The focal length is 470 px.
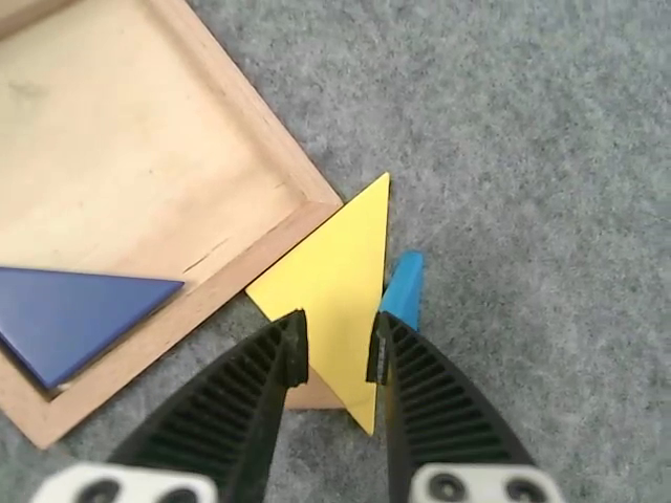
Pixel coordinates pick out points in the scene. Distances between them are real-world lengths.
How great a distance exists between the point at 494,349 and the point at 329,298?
0.245 feet

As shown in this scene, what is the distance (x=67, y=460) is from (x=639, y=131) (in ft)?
0.904

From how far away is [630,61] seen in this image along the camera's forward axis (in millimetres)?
238

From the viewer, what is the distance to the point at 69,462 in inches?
5.73

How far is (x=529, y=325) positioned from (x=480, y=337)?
0.024m

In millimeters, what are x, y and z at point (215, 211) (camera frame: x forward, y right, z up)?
(166, -46, 14)

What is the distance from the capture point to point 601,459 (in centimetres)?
20.0

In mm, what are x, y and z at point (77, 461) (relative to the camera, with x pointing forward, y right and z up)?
(146, -83, -65)

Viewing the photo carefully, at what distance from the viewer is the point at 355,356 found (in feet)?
0.555

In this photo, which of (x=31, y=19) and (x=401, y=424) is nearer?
(x=401, y=424)

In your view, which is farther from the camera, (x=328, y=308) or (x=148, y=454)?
(x=328, y=308)

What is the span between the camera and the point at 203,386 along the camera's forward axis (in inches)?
3.76

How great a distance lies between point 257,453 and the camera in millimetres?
89

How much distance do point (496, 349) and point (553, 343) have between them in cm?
2.8

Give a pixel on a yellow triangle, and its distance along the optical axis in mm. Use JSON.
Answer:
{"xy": [341, 272], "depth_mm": 171}

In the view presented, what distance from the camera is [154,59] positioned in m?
0.166

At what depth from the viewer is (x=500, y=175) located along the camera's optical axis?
0.206 metres

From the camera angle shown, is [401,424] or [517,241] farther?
[517,241]
